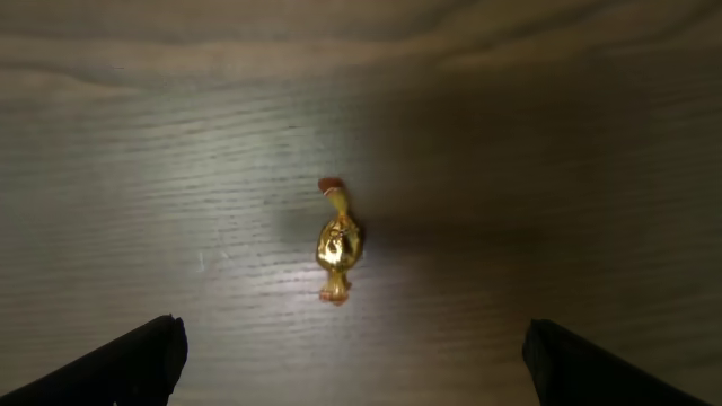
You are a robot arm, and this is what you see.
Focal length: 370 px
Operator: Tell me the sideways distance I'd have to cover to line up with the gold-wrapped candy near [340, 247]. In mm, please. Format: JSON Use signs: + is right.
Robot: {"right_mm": -10}
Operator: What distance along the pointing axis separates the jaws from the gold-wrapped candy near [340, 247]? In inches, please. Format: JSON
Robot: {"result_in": 2.7}
